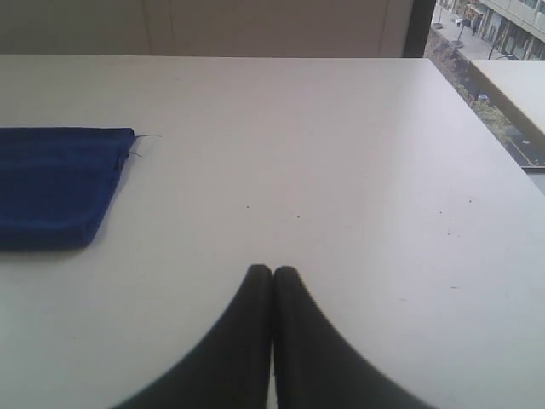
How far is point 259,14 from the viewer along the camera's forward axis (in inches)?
38.82

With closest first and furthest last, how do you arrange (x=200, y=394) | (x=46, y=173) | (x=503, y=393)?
1. (x=200, y=394)
2. (x=503, y=393)
3. (x=46, y=173)

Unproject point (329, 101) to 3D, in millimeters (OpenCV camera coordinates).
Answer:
(77, -114, 563)

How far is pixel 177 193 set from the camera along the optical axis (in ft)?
1.313

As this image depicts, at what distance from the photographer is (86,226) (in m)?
0.344

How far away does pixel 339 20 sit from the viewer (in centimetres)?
101.1

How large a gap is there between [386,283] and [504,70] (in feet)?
1.776

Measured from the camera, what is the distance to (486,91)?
2.185 ft

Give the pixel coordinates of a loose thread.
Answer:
(144, 135)

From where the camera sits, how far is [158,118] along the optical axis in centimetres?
51.9

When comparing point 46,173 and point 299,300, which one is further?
point 46,173

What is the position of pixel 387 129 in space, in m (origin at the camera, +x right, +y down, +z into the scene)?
(0.139, -0.068, 0.505)

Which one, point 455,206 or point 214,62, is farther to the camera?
point 214,62

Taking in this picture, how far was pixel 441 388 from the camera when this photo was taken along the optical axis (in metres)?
0.255

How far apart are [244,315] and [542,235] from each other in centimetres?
36.4

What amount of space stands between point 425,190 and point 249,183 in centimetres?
17.2

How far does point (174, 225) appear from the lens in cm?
36.6

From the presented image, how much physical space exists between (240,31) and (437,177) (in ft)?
2.380
